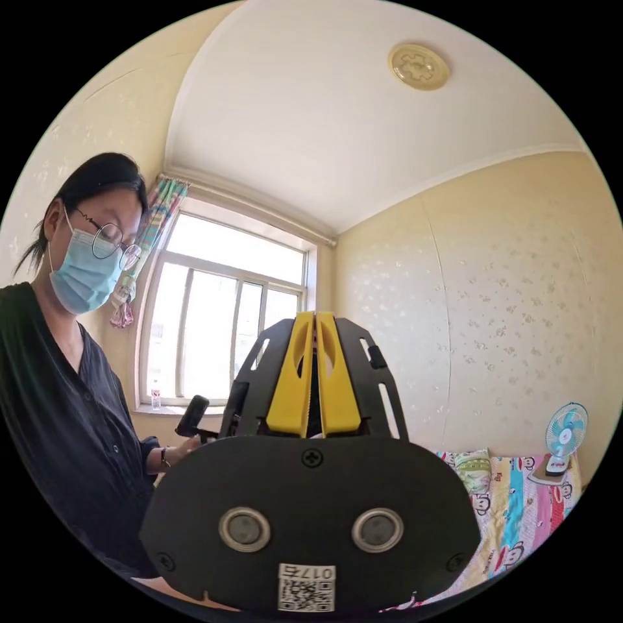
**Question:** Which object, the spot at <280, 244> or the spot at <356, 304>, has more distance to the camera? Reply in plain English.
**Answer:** Comparing the spot at <356, 304> and the spot at <280, 244>, the more distant object is the spot at <280, 244>.

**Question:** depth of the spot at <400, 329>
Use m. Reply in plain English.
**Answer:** From the lens, the spot at <400, 329> is about 1.57 meters away.

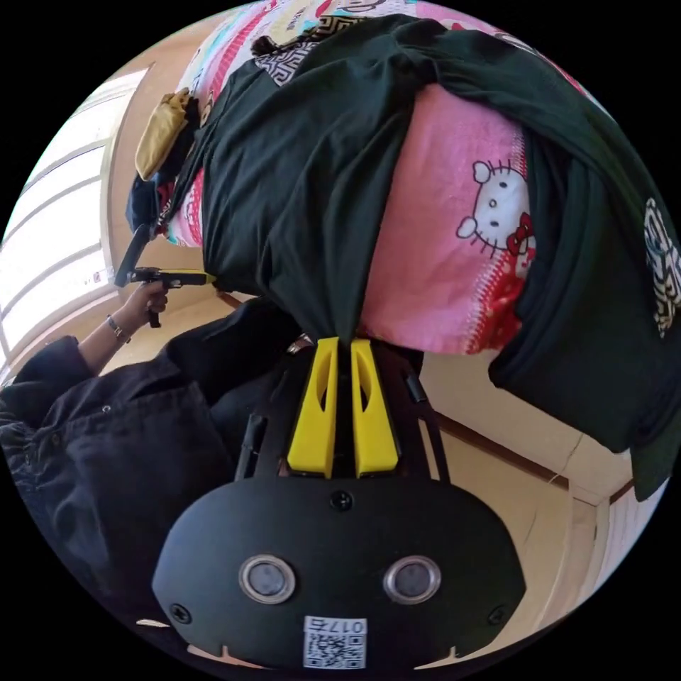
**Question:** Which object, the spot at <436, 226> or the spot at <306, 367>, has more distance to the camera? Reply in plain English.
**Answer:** Comparing the spot at <306, 367> and the spot at <436, 226>, the more distant object is the spot at <436, 226>.

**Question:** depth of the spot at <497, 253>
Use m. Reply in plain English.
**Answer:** From the lens, the spot at <497, 253> is about 0.12 meters away.

